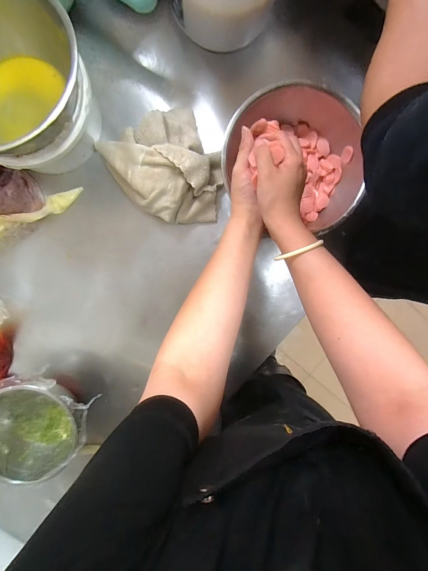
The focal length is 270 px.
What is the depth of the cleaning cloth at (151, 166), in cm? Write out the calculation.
Edge pixels: (148, 113), (214, 222)
Physical span ≈ 21.6 cm
Span in the image = sqrt((214 - 148)^2 + (222 - 113)^2) = 127 px
Distance = focal length * physical span / span in the image = 270 * 21.6 / 127 = 45.9 cm
